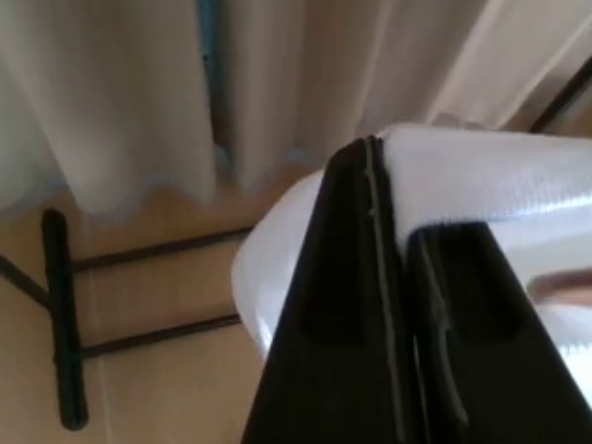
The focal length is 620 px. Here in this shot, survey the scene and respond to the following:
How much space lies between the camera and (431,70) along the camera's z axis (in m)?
1.103

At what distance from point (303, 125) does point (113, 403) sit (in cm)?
65.1

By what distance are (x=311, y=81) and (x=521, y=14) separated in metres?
0.399

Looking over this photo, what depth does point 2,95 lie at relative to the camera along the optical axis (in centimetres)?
90.1

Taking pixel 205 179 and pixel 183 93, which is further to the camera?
pixel 205 179

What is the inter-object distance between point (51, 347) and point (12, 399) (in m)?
0.108

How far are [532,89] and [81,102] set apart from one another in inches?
34.60

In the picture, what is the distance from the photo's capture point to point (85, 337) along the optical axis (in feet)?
3.928

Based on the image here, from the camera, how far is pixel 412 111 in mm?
1230

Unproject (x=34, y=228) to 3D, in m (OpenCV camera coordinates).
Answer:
(-0.522, 0.011, 1.263)

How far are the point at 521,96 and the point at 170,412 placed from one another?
940 mm

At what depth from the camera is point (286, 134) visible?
128.4 cm

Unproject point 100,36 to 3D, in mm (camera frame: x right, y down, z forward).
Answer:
(-265, -253, 834)

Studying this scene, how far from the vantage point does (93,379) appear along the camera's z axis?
1176mm

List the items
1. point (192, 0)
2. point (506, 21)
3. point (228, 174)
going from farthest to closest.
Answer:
point (228, 174), point (506, 21), point (192, 0)

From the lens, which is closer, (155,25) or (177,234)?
(155,25)

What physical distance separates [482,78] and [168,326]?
80.6cm

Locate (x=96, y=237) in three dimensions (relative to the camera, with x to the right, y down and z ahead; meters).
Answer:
(-0.400, 0.030, 1.266)

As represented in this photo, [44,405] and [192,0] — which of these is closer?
[192,0]

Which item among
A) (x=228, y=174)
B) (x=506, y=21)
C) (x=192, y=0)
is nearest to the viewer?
(x=192, y=0)

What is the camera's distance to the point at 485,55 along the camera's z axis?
3.825 ft

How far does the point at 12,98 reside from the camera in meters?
0.916

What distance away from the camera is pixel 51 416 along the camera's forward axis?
1.150 m
